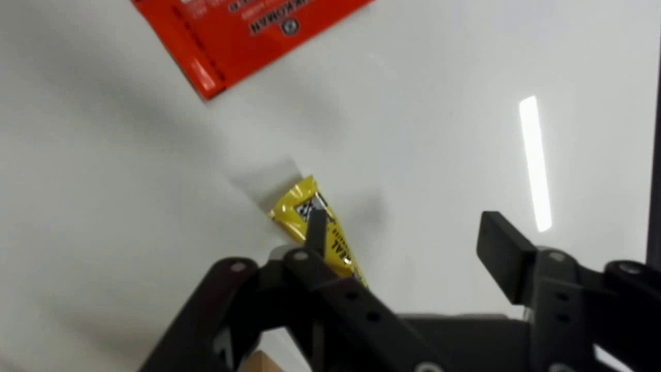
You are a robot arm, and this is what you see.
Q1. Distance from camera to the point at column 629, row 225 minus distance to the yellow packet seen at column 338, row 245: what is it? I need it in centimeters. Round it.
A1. 5 centimetres.

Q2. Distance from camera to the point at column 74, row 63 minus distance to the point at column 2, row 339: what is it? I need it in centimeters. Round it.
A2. -6 centimetres.

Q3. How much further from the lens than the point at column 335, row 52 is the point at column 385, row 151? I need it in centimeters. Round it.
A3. 3 centimetres.

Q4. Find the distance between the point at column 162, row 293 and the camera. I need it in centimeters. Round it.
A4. 22 centimetres.

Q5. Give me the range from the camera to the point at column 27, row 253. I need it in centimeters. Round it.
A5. 19 centimetres.

